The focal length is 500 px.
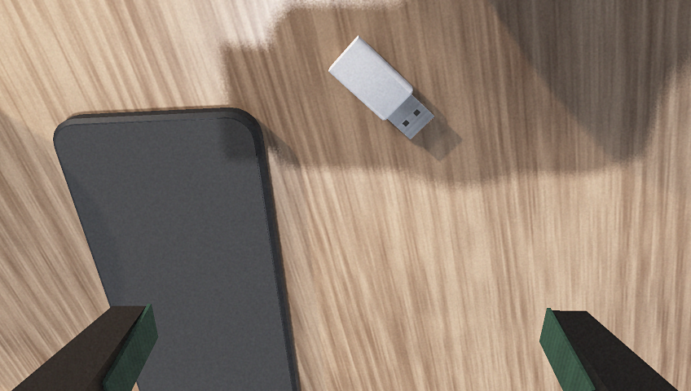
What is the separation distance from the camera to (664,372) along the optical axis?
23.2 cm

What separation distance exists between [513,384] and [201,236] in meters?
0.162

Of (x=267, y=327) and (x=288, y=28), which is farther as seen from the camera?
(x=267, y=327)

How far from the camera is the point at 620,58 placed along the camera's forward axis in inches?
6.64

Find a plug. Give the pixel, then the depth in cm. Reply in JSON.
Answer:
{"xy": [380, 88], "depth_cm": 16.9}

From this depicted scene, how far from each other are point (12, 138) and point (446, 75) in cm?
16.5

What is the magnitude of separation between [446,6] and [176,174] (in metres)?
0.112

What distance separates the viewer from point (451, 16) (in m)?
0.165

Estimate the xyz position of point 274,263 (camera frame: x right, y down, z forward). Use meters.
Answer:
(-0.029, 0.028, 0.203)

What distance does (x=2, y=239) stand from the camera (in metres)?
0.213

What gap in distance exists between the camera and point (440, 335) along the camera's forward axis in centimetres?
22.8

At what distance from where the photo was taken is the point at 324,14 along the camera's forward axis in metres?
0.166

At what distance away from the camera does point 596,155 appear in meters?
0.185

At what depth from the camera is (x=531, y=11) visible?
0.163m

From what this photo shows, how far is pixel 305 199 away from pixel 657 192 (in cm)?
13.5

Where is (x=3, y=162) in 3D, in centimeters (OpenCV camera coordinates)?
(-13.4, -1.3, 19.6)

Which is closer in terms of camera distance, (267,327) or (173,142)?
(173,142)

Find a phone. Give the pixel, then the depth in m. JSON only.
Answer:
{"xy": [186, 241], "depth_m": 0.200}

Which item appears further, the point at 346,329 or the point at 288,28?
the point at 346,329
